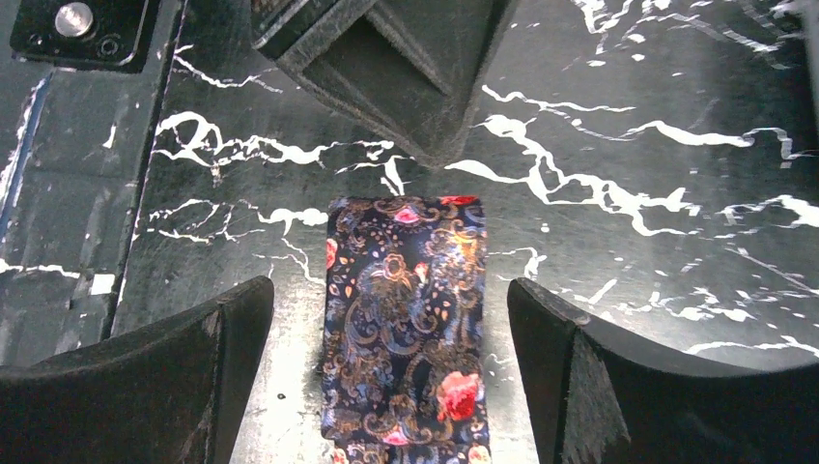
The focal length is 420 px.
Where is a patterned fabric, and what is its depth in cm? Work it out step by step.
Pixel: (402, 386)
Opposite edges: (324, 330), (481, 330)
Apparent span = 481 − 324 = 157 px
Real span ≈ 5.9 cm
Depth = focal length × real span / apparent span = 420 × 5.9 / 157 = 15.8 cm
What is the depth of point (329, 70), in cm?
10.9
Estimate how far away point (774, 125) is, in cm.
22.0
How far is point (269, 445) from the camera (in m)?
0.194
